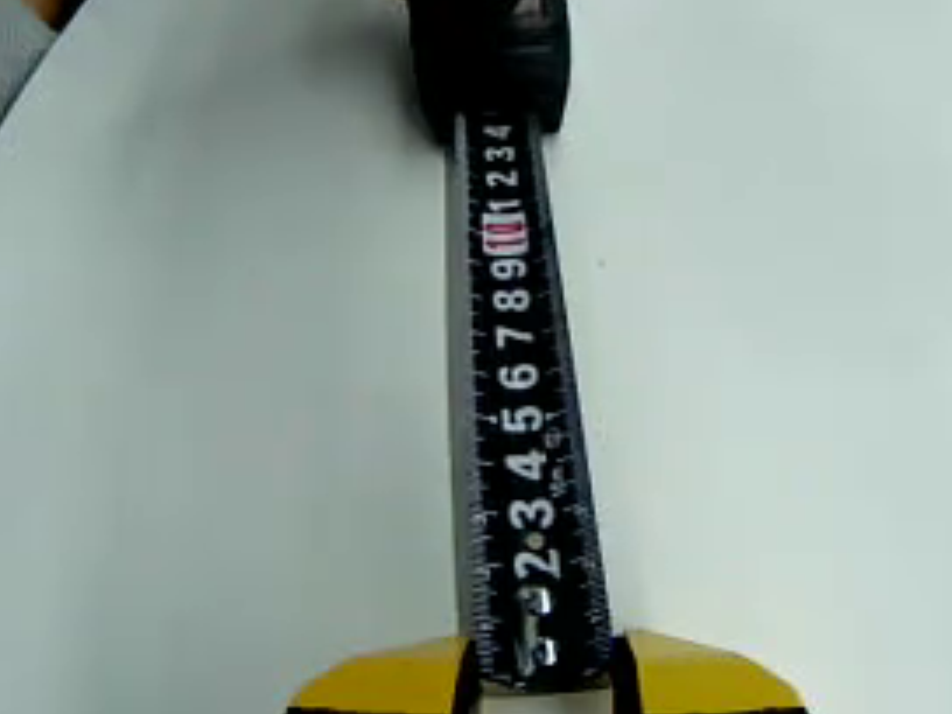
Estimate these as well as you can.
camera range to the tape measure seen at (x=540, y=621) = 11.3 cm
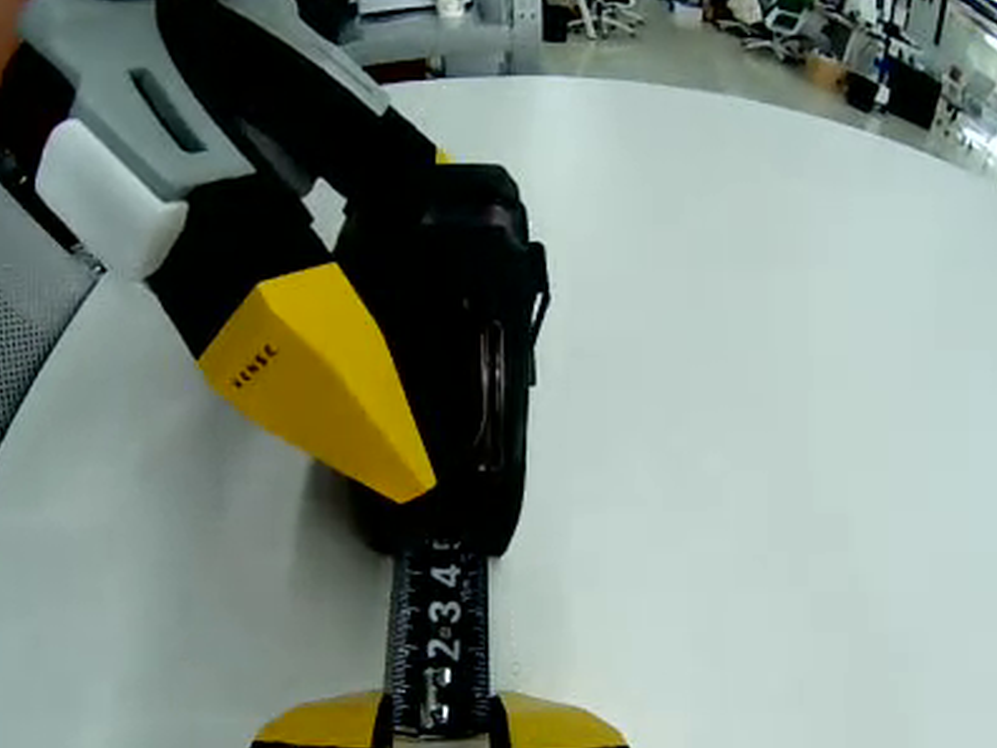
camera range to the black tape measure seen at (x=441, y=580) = 12.3 cm
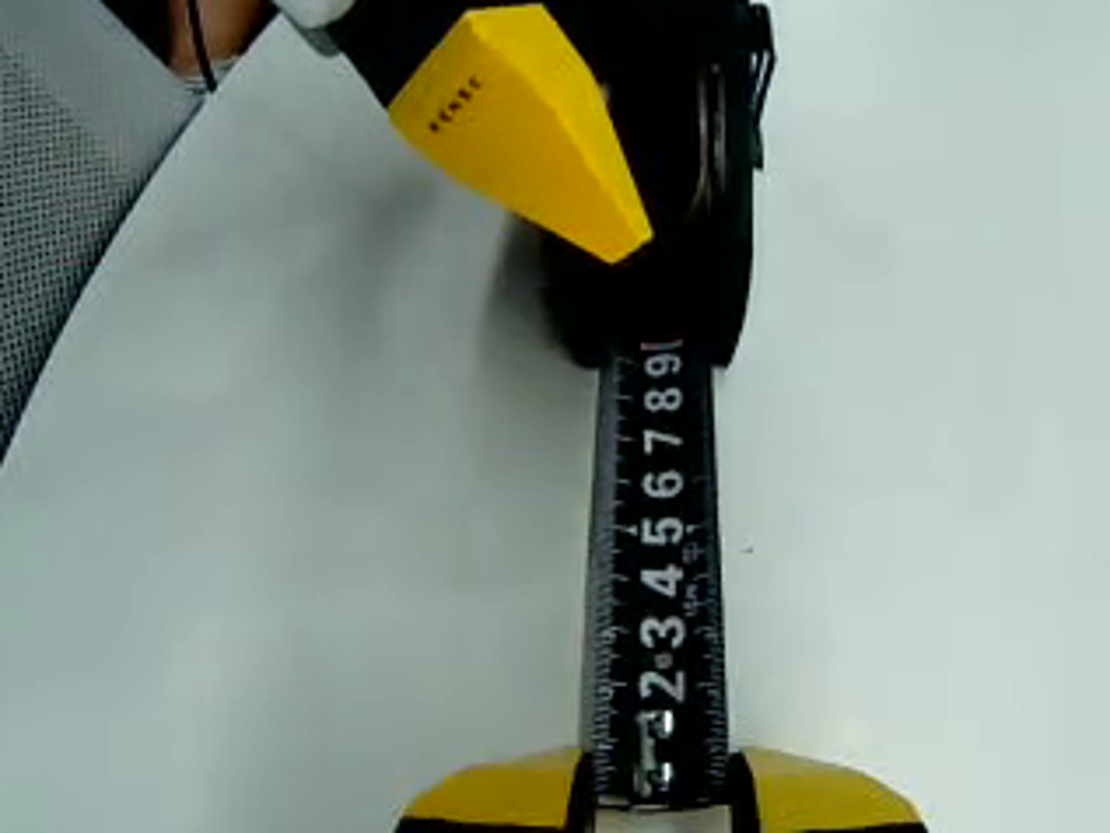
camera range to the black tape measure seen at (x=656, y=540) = 13.6 cm
